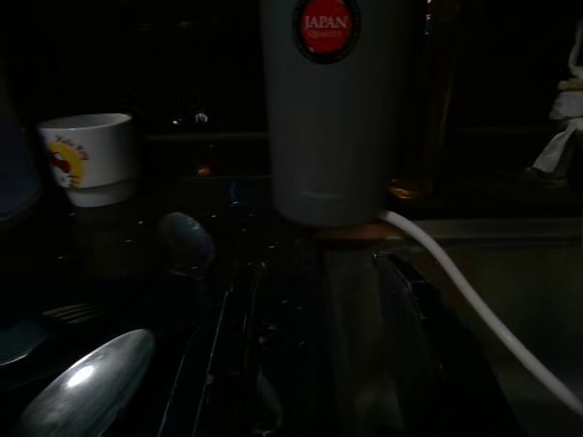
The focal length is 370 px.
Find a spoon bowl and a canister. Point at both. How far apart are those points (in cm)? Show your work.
Spoon bowl: pixel (86, 388), depth ≈ 15.1 cm
Canister: pixel (332, 110), depth ≈ 27.5 cm
Difference across the image ≈ 18.8 cm
Depth difference = 27.5 - 15.1 = 12.4 cm
Total distance = √(difference across the image² + depth difference²) = √(18.8² + 12.4²) = 22.5 cm
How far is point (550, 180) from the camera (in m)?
0.377
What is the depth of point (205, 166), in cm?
42.9
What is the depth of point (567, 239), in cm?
34.4
